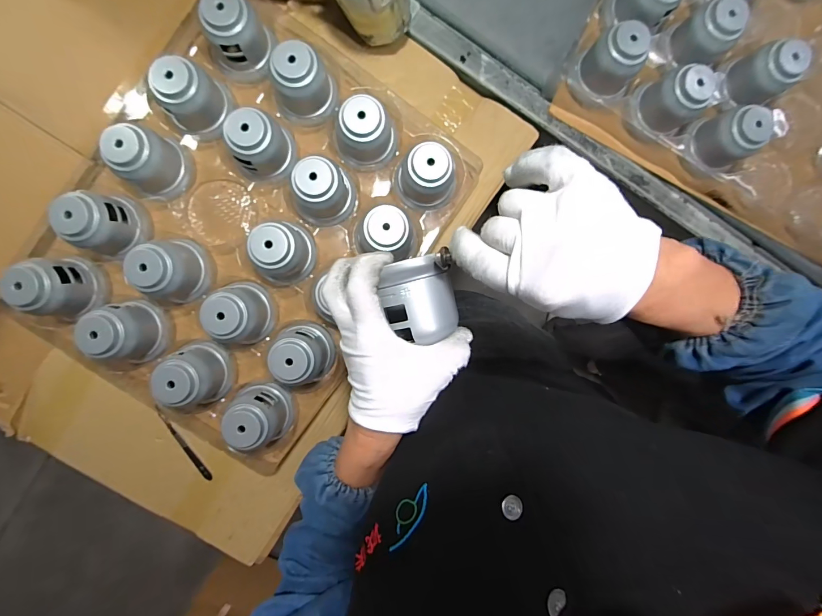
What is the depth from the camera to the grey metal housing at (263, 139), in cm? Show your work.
Edge pixels: (255, 108), (255, 179)
Physical span across the line of sight ≈ 9.7 cm
Span in the image = 179 - 108 = 71 px
Focal length ≈ 370 px
Distance = focal length · physical span / span in the image = 370 · 9.7 / 71 = 50.5 cm
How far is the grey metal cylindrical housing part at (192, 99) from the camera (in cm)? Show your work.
Edge pixels: (152, 63), (220, 124)
Physical span across the line of sight ≈ 12.1 cm
Span in the image = √((220 - 152)² + (124 - 63)²) = 91 px
Distance = focal length · physical span / span in the image = 370 · 12.1 / 91 = 49.2 cm
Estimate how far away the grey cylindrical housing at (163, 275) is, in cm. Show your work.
Edge pixels: (122, 270), (214, 270)
Physical span across the line of sight ≈ 12.5 cm
Span in the image = 214 - 122 = 92 px
Distance = focal length · physical span / span in the image = 370 · 12.5 / 92 = 50.3 cm
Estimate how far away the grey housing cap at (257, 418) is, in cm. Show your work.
Edge pixels: (221, 417), (295, 417)
Physical span across the line of sight ≈ 10.3 cm
Span in the image = 295 - 221 = 74 px
Distance = focal length · physical span / span in the image = 370 · 10.3 / 74 = 51.5 cm
